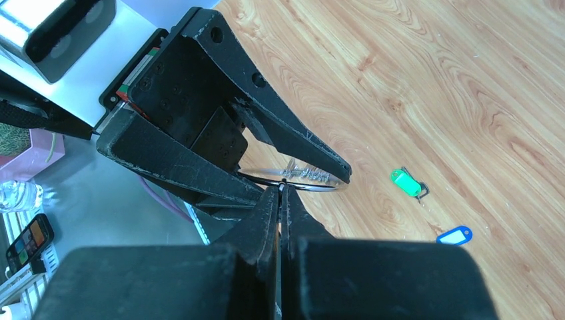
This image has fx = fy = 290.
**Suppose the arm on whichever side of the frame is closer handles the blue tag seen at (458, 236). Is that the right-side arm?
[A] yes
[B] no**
[A]

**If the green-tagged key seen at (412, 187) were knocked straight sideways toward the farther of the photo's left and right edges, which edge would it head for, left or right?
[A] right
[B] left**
[B]

